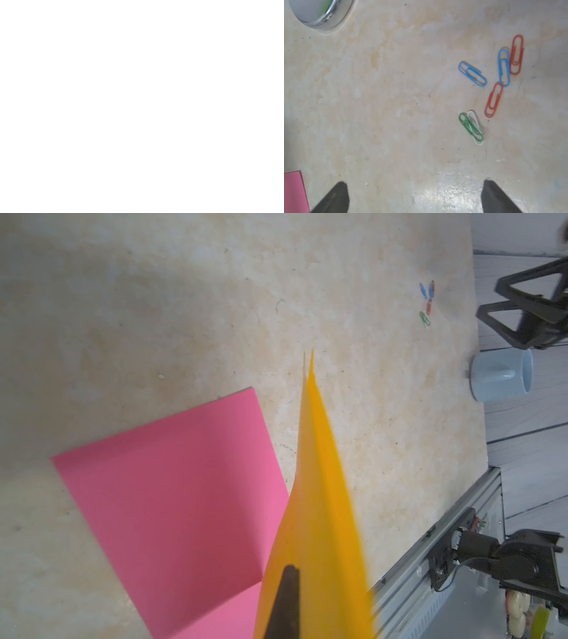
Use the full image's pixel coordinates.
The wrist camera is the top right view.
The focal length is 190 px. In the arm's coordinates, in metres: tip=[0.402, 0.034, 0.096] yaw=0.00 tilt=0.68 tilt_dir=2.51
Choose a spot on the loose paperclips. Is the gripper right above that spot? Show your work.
Loose paperclips: at (494, 101)
Where the gripper would land: (469, 134)
Error right in the picture ≈ 0.020 m
Error up in the picture ≈ 0.029 m
Picture right, in the arm's axes = (cos(yaw), sin(yaw)) = (cos(0.00), sin(0.00)) = (1.000, 0.000)
Picture up, in the arm's axes = (-sin(yaw), cos(yaw)) = (0.000, 1.000)
Move = error right × picture right + error up × picture up = 0.020 × (1.000, 0.000) + 0.029 × (0.000, 1.000) = (0.020, 0.029) m
Goal = tip + move = (0.402, 0.034) + (0.020, 0.029) = (0.422, 0.063) m
Distance to move = √(0.020² + 0.029²) = 0.035 m
Lined up (within 0.02 m)? 0.035 ≥ 0.02, so no
